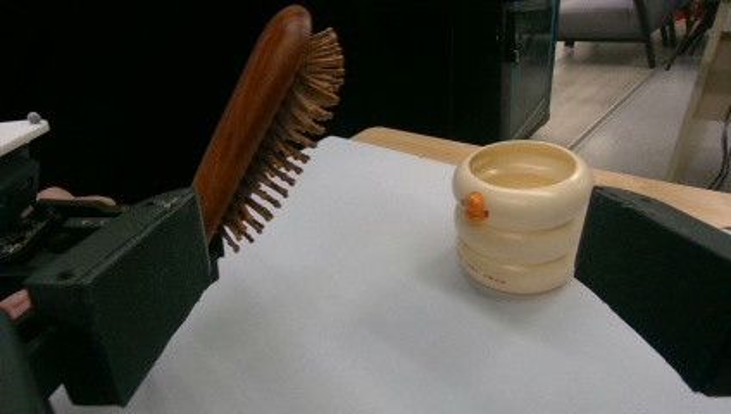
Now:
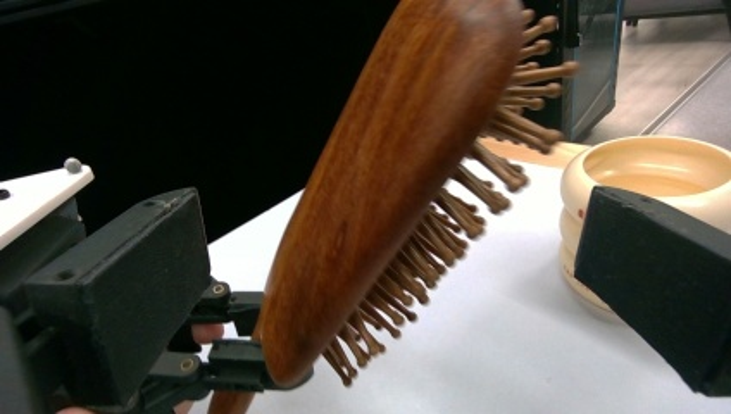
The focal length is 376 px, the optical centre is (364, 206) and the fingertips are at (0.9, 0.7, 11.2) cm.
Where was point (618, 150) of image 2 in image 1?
[502, 152]
